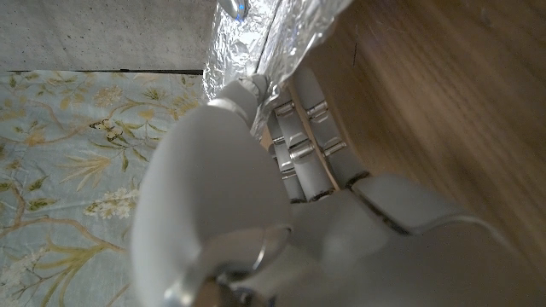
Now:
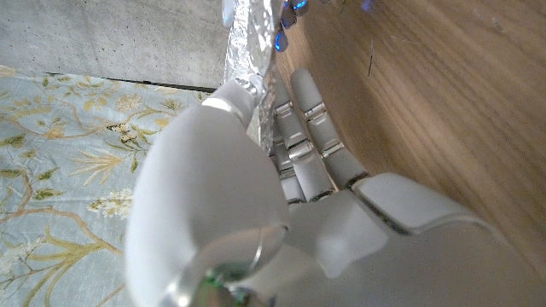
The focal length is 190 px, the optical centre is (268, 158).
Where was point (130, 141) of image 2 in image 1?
[117, 137]
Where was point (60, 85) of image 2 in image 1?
[30, 84]
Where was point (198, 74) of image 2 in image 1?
[179, 55]
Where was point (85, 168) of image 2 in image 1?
[75, 173]
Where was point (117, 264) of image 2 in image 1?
[123, 263]
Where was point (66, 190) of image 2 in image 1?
[59, 197]
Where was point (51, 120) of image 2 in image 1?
[28, 125]
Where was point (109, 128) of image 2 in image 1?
[92, 126]
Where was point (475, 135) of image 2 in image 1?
[457, 137]
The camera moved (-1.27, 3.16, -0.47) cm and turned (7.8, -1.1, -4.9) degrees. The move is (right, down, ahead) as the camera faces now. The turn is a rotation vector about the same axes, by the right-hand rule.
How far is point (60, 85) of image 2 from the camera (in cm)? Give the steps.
Match in image 1: (30, 84)
Lens distortion: small, but non-square pixels can throw off triangulation
Depth ≈ 57.4 cm
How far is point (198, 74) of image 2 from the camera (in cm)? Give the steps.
Match in image 1: (179, 55)
Lens distortion: small, but non-square pixels can throw off triangulation
Depth ≈ 83.0 cm
